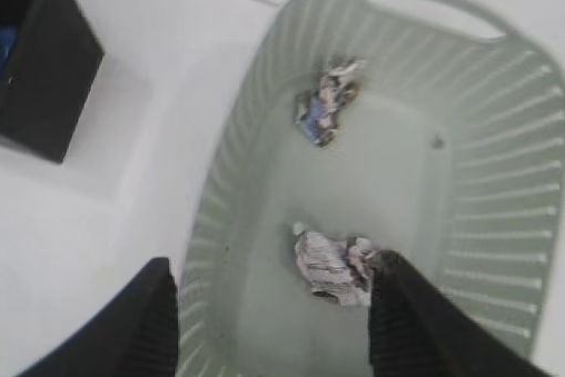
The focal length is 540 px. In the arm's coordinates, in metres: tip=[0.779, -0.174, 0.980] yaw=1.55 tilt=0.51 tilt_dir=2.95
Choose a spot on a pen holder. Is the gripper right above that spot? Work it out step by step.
Pen holder: at (9, 56)
Spot straight below the gripper: (234, 224)
Error right in the image ≈ -0.091 m
Error up in the image ≈ 0.072 m
Image right, in the arm's axes = (cos(yaw), sin(yaw)) = (cos(1.55), sin(1.55)) = (0.021, 1.000)
Image up, in the arm's axes = (-sin(yaw), cos(yaw)) = (-1.000, 0.021)
Move = error right × image right + error up × image up = -0.091 × (0.021, 1.000) + 0.072 × (-1.000, 0.021) = (-0.074, -0.089) m
Target = tip + move = (0.779, -0.174) + (-0.074, -0.089) = (0.705, -0.263) m
Length of the move = √((-0.074)² + (-0.089)²) = 0.116 m
Lined up (within 0.02 m)? 0.116 ≥ 0.02, so no
